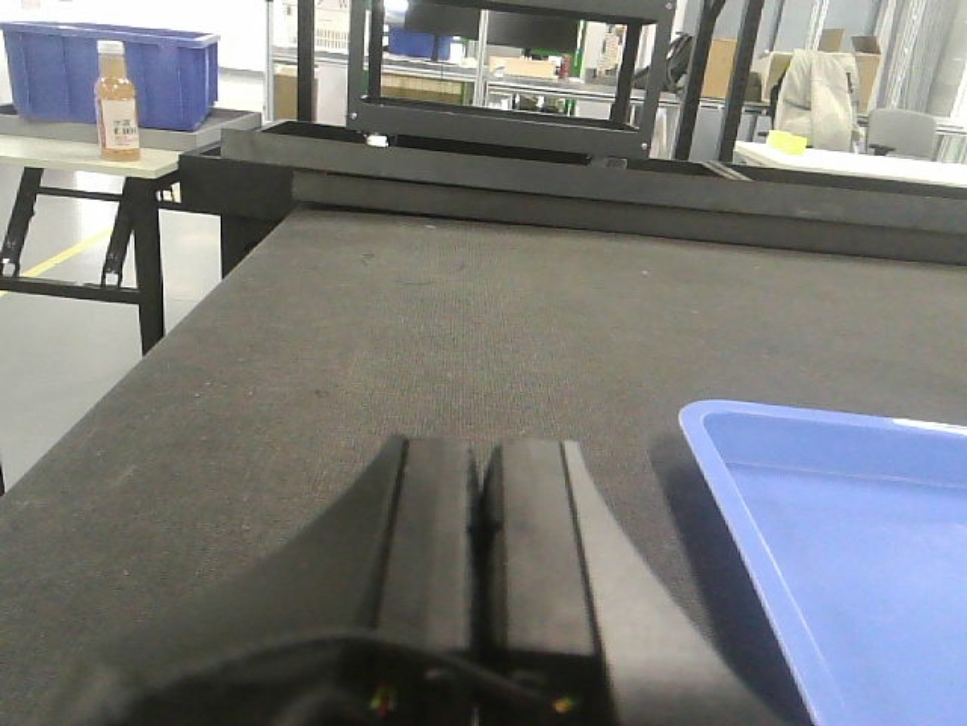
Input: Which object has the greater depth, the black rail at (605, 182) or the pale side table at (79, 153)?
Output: pale side table
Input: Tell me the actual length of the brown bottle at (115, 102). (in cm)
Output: 18.9
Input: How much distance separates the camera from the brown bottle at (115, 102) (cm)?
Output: 115.7
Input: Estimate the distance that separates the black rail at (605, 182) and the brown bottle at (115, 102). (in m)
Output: 0.761
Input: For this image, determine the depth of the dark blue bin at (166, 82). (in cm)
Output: 128.2
